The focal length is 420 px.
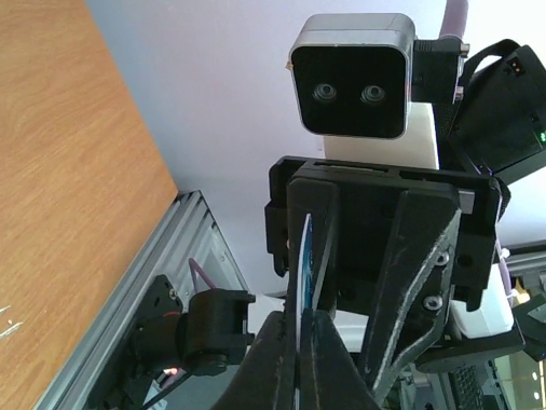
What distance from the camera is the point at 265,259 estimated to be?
2.811ft

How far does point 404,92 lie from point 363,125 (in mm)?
23

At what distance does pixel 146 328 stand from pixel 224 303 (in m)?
0.109

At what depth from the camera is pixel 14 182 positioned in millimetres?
418

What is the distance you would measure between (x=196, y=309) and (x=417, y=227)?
0.392m

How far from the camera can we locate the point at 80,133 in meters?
0.520

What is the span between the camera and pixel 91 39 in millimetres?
578

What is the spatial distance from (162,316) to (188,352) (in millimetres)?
79

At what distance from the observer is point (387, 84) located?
0.488 feet

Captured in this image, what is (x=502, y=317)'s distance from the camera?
0.407m

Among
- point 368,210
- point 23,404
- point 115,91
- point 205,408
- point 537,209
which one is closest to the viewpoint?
point 368,210

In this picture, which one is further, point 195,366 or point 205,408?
point 205,408

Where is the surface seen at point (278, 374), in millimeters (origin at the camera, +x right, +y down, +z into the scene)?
(1, 26, 66)

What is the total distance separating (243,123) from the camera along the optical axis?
0.698 m

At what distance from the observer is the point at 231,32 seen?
0.619 m

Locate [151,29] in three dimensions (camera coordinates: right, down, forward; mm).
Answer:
(-182, -263, 627)

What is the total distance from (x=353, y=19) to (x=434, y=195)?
0.072 metres

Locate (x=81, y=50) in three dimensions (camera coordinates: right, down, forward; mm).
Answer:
(-251, -203, 554)

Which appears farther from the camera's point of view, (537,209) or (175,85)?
(537,209)

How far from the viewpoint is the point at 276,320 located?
0.086 m

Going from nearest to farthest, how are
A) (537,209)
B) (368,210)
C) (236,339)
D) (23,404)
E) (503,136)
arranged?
1. (368,210)
2. (503,136)
3. (23,404)
4. (236,339)
5. (537,209)

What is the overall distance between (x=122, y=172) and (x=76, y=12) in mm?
219

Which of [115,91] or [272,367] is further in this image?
[115,91]
